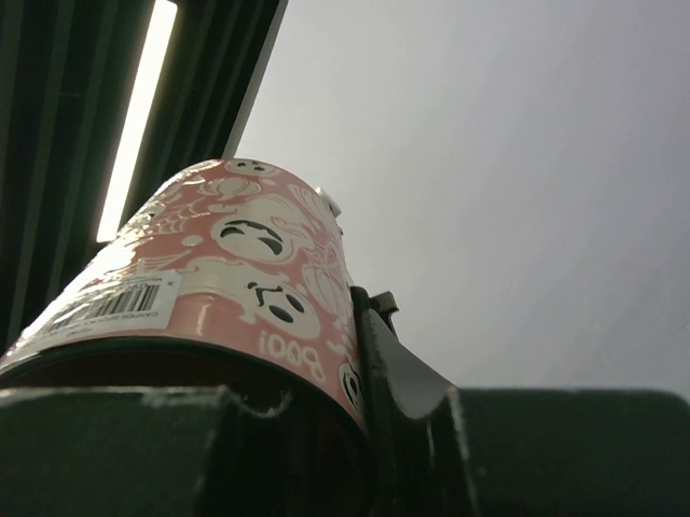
Ranking the point at (260, 263) and the point at (289, 409) by distance from the camera, which comes out farther? Answer: The point at (260, 263)
Ranking the point at (216, 345) and the point at (221, 38) by distance from the camera, which comes out farther? Answer: The point at (221, 38)
Ranking the point at (300, 284) and the point at (508, 275) by distance from the camera, which comes out farther? Answer: The point at (508, 275)
Where along the depth axis is the point at (335, 143), counting from the camera? Round it. Answer: 66 cm
